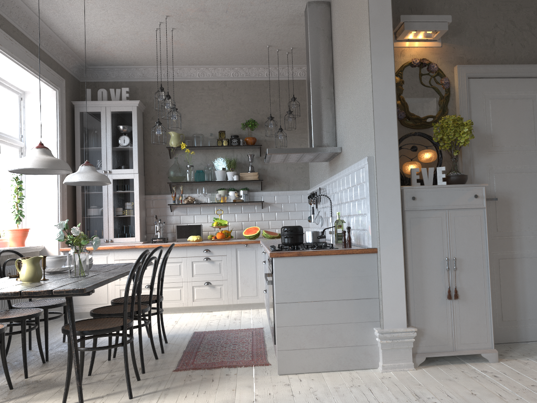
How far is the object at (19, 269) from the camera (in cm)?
327.7
